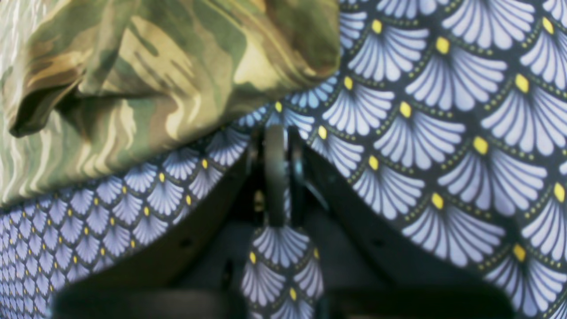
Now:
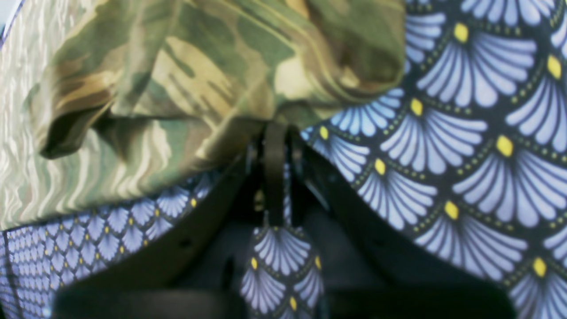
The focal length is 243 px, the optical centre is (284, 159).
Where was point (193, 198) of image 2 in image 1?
[161, 173]
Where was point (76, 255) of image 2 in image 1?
[39, 241]
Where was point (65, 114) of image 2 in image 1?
[34, 91]
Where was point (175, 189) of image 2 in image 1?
[143, 166]
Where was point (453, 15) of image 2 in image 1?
[372, 13]
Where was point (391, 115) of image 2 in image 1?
[330, 90]
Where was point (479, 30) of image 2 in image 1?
[388, 24]
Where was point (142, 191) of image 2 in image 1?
[111, 167]
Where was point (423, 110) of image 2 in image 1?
[351, 85]
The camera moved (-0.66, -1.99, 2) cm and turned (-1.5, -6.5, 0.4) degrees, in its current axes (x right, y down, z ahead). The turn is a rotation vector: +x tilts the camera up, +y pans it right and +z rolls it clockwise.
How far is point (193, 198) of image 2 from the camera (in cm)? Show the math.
Same point in image 1: (161, 173)
Lens distortion: small
Without the rotation = (161, 173) rotated by (1.5, 6.5, -0.4) degrees = (194, 167)
Parallax in y = 167 - 198 = -31 px
Pixels from centre = 167 - 159 = 8 px
Depth = (focal length * move down - pixels from centre * move ahead) / parallax = (243 * (-1.99) - 8 * 2) / (-31) = (-483.57 - 16) / (-31) = -499.57 / (-31) = 16.1 cm
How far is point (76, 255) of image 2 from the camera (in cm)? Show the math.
Same point in image 1: (39, 241)
Lens distortion: small
Without the rotation = (39, 241) rotated by (1.5, 6.5, -0.4) degrees = (91, 228)
Parallax in y = 228 - 255 = -27 px
Pixels from centre = 228 - 159 = 69 px
Depth = (focal length * move down - pixels from centre * move ahead) / parallax = (243 * (-1.99) - 69 * 2) / (-27) = (-483.57 - 138) / (-27) = -621.57 / (-27) = 23.0 cm
